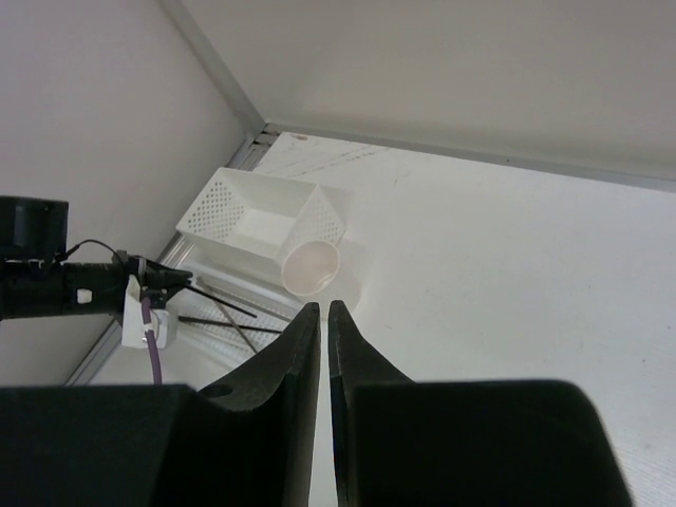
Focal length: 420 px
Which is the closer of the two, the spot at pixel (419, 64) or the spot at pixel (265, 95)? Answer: the spot at pixel (419, 64)
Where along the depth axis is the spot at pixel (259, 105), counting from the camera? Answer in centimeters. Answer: 83.6cm
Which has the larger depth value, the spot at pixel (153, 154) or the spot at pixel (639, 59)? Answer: the spot at pixel (153, 154)
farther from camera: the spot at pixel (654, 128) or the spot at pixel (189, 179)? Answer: the spot at pixel (189, 179)
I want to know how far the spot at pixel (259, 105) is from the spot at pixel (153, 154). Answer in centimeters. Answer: 22.6cm
